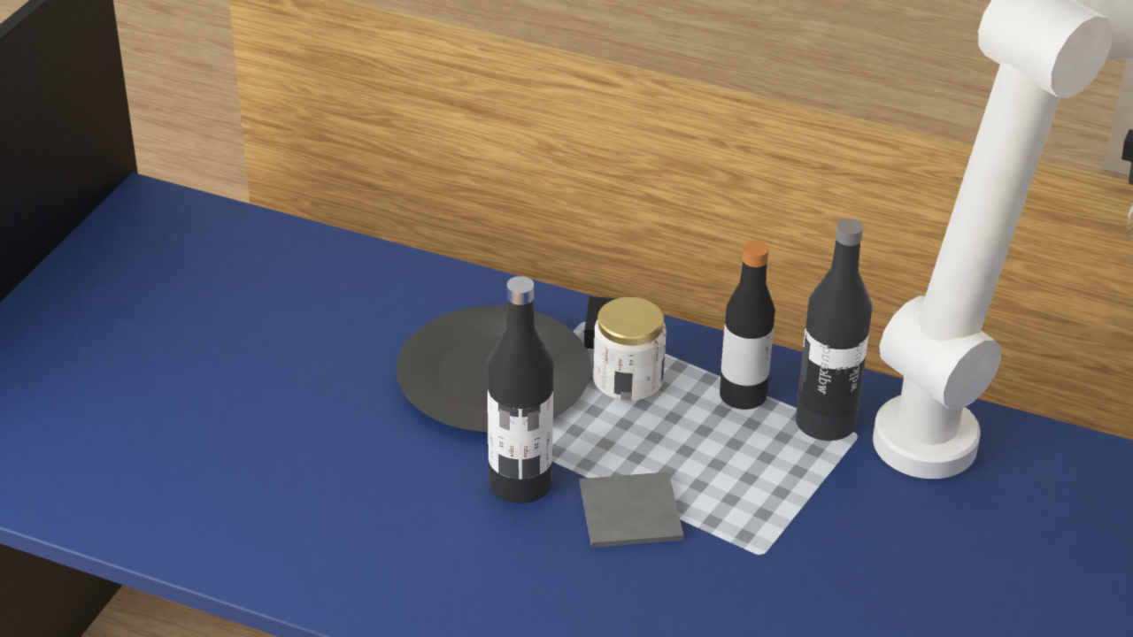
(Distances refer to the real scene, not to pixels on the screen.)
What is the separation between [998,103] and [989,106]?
1.9cm

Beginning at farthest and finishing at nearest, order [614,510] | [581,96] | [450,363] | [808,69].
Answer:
[808,69]
[581,96]
[450,363]
[614,510]

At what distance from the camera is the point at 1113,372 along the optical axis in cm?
291.4

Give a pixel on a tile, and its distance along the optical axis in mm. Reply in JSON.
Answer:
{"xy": [630, 510], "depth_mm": 2434}

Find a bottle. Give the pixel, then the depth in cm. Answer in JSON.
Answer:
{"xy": [748, 333], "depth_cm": 251.1}

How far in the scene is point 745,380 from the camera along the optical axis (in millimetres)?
2558

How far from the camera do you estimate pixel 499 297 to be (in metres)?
2.758

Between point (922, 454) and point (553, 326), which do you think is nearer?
point (922, 454)

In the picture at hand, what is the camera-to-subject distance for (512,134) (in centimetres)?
308.7

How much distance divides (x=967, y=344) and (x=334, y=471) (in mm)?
768

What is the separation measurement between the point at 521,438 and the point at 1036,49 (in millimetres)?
722

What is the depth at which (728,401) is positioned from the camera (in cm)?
258.9

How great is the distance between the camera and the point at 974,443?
2496 mm

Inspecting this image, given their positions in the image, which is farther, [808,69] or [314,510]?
[808,69]

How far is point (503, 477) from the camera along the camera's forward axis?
2.434m

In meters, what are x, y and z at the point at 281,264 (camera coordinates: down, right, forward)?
(-0.073, -0.388, 2.807)

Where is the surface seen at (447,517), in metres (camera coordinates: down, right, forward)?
(0.234, -0.140, 2.433)

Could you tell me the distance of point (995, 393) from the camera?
301.8 centimetres

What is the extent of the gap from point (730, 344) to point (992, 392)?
64.6cm
